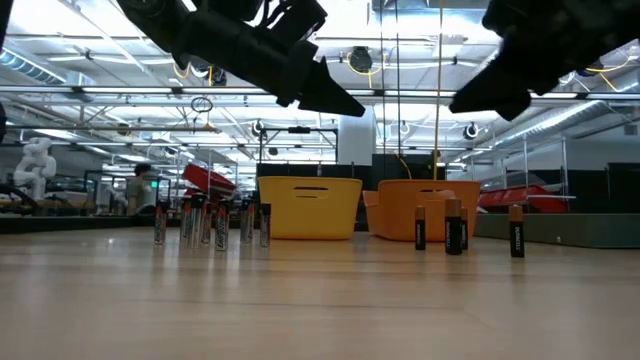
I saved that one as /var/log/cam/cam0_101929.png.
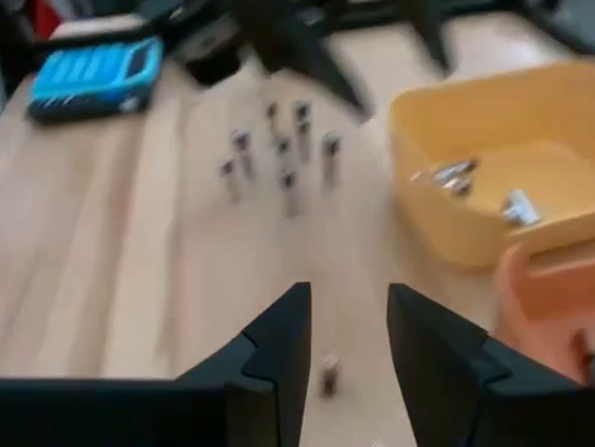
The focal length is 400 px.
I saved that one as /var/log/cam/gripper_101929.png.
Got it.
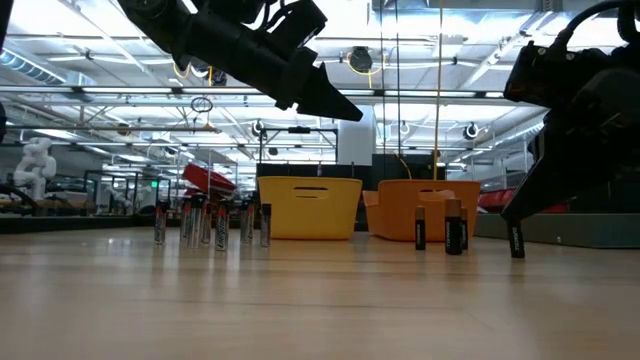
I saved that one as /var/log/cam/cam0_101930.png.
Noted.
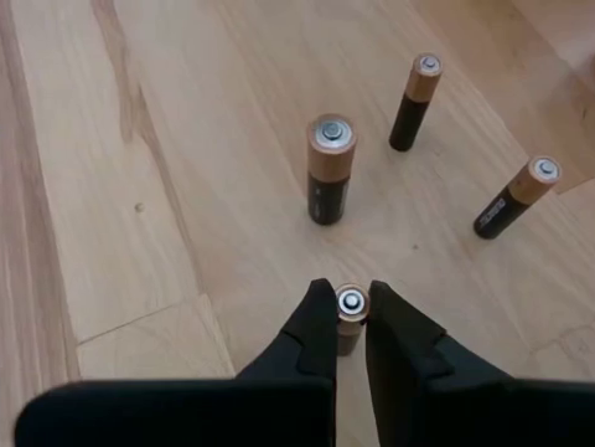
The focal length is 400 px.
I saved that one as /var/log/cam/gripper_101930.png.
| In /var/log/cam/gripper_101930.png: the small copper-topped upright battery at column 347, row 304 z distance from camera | 92 mm. |
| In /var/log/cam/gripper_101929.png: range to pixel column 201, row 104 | 479 mm. |
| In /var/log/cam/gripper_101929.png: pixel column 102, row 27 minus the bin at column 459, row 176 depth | 281 mm. |
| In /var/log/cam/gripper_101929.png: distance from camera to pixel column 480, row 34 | 551 mm. |
